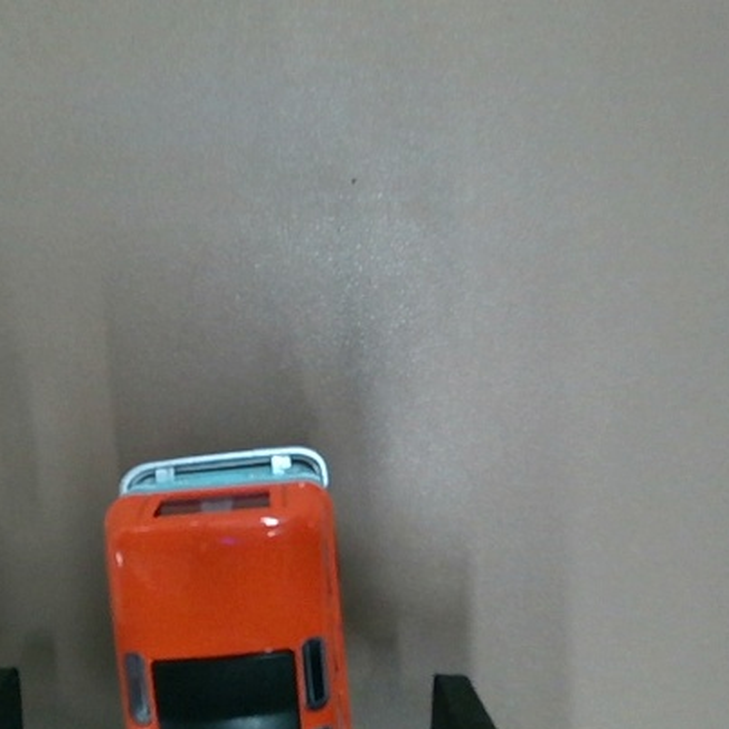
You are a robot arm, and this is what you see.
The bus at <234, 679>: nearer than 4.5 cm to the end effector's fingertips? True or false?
true
